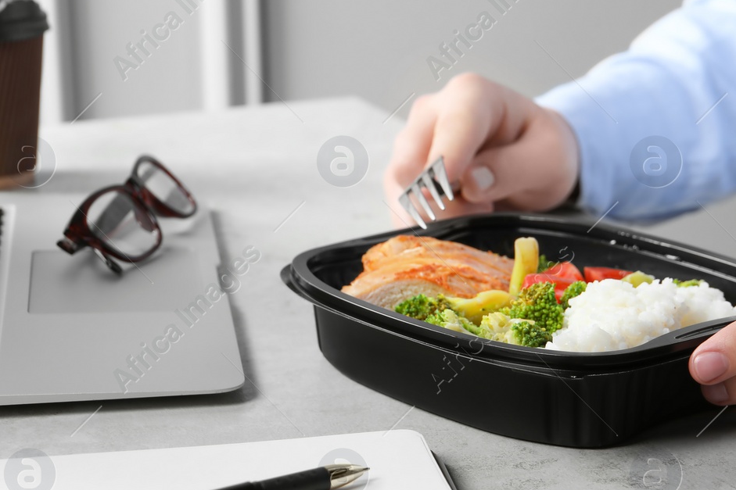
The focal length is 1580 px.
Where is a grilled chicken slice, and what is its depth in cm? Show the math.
Location: (426, 270)
Edges: (343, 288), (511, 266)
Size in pixels = √((511 - 343)² + (288 - 266)²) = 169 px
Actual size ≈ 7.3 cm
Distance = focal length · actual size / size in pixels = 1580 · 7.3 / 169 = 68.2 cm
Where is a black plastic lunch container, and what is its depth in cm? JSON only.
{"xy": [508, 368], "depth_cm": 60.4}
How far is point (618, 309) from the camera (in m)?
0.63
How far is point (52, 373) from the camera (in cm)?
65.7
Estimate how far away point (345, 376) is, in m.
0.68
